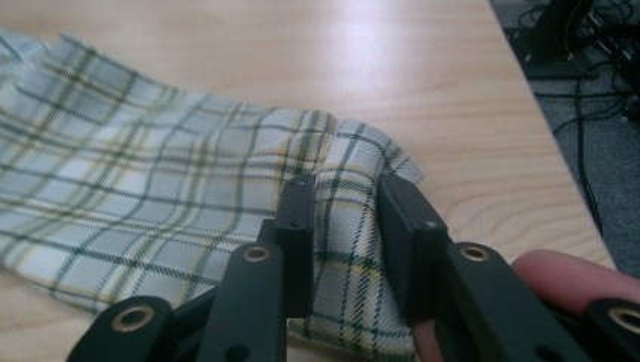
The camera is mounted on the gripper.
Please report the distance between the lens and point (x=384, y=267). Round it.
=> 3 in
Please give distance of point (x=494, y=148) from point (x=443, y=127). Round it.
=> 1 in
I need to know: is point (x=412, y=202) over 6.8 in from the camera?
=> nope
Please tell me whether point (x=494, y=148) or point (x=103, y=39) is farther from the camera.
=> point (x=103, y=39)
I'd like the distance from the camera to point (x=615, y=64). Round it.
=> 46 in
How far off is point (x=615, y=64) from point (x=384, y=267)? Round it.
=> 62 in
